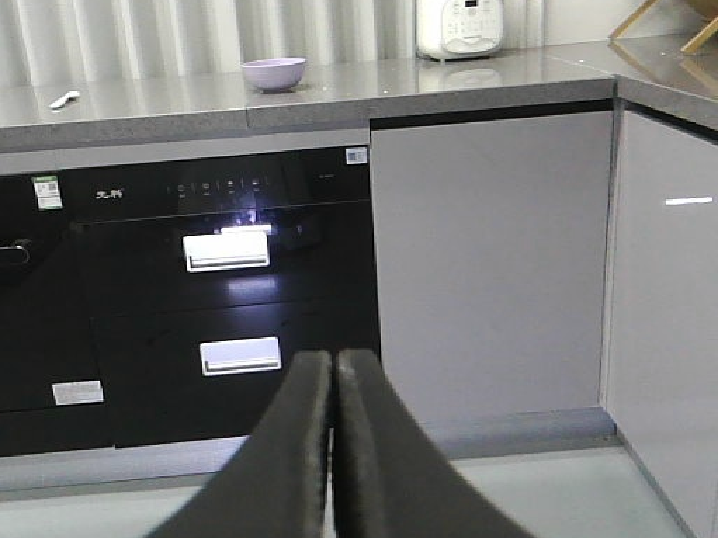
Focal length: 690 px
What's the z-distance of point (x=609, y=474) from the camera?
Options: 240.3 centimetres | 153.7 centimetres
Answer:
153.7 centimetres
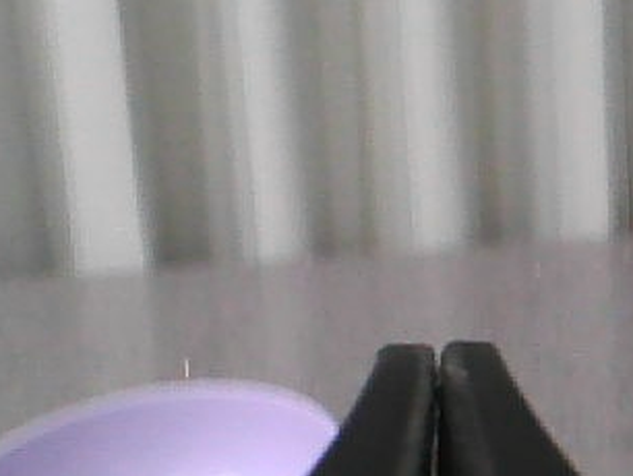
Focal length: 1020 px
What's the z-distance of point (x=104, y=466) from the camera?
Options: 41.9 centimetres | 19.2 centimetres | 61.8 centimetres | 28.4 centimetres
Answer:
41.9 centimetres
